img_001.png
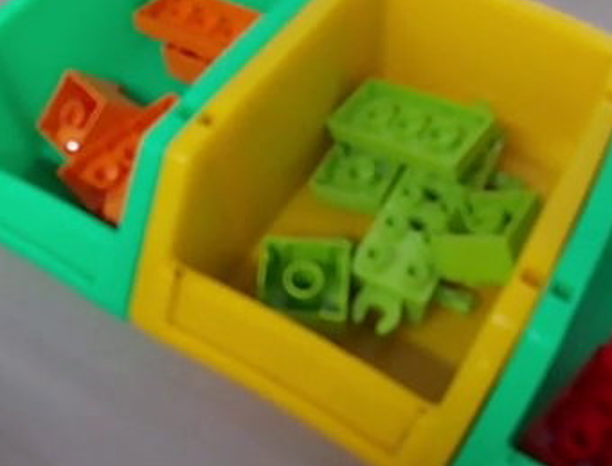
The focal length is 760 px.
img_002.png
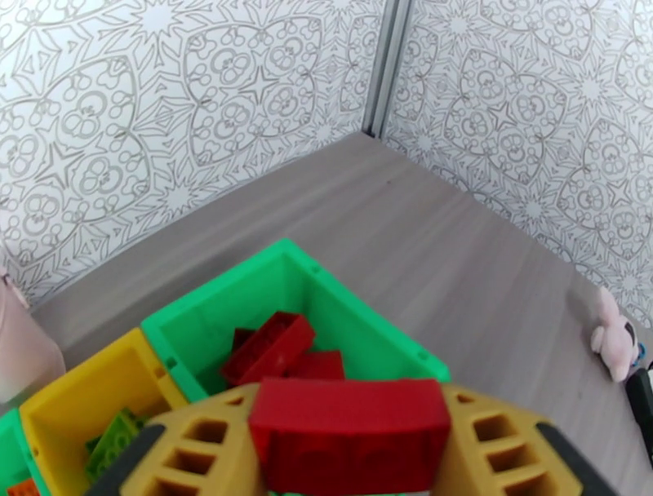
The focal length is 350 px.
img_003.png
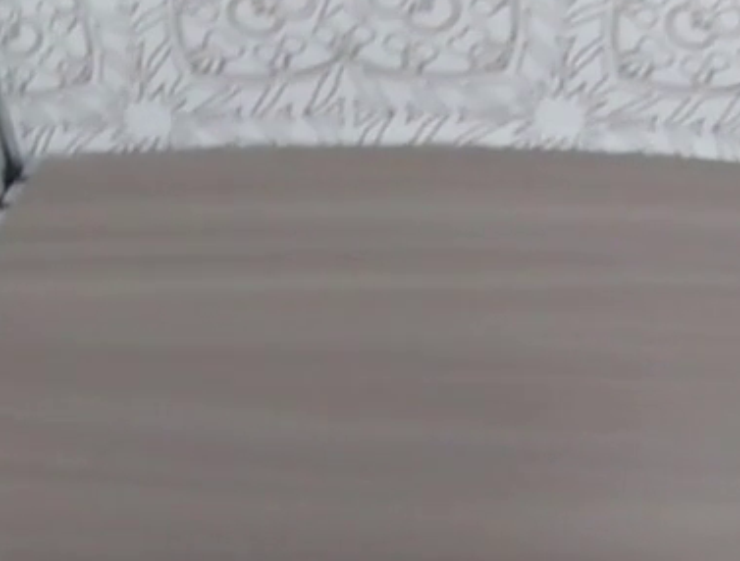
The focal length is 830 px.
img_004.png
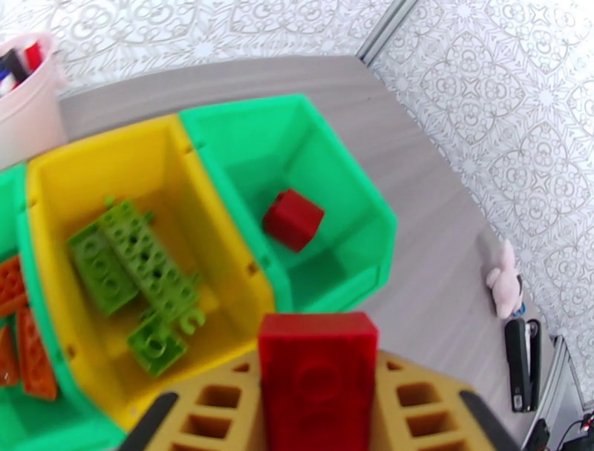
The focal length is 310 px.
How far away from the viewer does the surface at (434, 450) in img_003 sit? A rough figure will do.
28 cm

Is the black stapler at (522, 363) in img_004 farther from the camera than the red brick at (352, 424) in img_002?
yes

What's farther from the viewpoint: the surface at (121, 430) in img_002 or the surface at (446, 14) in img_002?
the surface at (446, 14) in img_002

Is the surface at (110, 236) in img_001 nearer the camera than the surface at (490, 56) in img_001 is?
yes

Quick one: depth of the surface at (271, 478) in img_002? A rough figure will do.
5 cm

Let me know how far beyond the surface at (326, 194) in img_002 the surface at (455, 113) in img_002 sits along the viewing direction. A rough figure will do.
7 cm

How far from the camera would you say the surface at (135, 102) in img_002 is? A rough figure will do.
25 cm

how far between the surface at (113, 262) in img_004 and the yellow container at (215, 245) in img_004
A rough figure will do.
8 cm

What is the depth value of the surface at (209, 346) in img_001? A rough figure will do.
25 cm

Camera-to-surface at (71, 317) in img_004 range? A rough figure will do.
11 cm

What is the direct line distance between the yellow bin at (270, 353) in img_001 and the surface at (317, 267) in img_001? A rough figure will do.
4 cm

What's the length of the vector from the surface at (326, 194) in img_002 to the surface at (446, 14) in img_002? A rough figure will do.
32 cm

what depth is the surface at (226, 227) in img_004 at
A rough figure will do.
17 cm

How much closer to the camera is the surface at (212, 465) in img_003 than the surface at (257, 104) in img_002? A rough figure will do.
10 cm

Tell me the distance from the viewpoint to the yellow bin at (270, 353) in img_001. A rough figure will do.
24 cm

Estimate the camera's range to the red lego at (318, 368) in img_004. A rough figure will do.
7 cm

